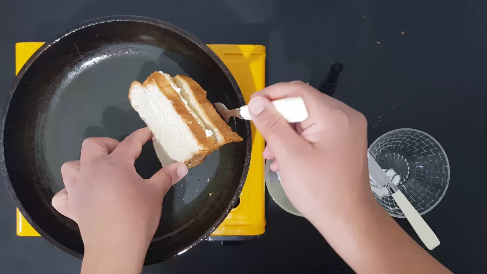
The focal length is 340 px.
<question>Estimate depth: the glass bowl seen at (411, 169).
(A) 433 mm
(B) 643 mm</question>
<answer>A</answer>
<question>Determine the physical width of the yellow gas stove seen at (254, 184).
(A) 185 mm
(B) 326 mm</question>
<answer>B</answer>
<question>In the real world, how wide is the glass bowl seen at (411, 169)?
(A) 51 mm
(B) 108 mm</question>
<answer>B</answer>
<question>Please estimate how far the yellow gas stove seen at (254, 184) lies from the glass bowl seen at (411, 169).
(A) 367 mm
(B) 199 mm</question>
<answer>B</answer>
